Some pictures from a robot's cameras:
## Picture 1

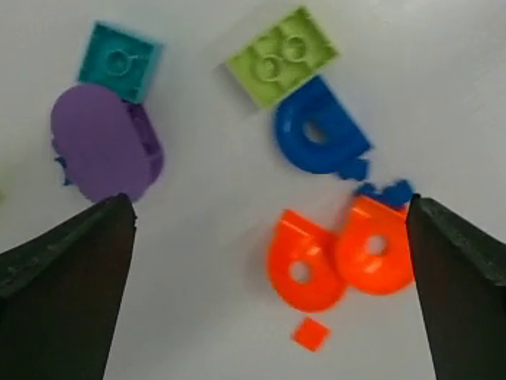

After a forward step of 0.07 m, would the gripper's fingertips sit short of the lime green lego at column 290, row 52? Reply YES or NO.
YES
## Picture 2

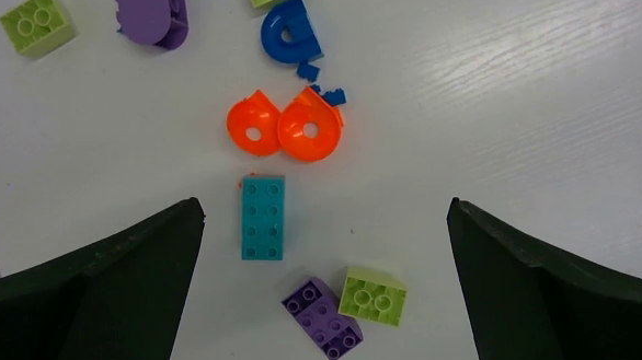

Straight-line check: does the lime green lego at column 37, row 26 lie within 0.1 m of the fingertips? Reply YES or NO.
NO
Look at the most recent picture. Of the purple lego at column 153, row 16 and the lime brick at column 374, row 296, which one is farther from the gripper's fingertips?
the purple lego
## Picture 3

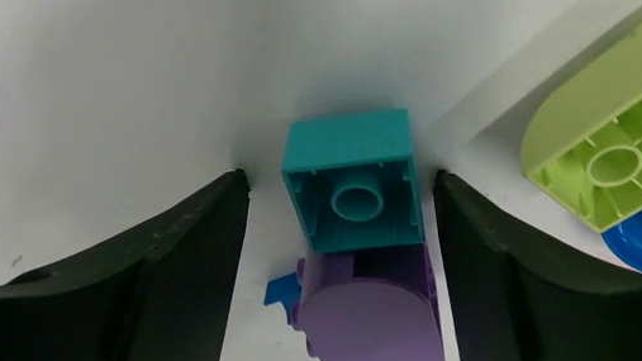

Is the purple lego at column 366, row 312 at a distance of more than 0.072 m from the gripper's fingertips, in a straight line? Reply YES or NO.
NO
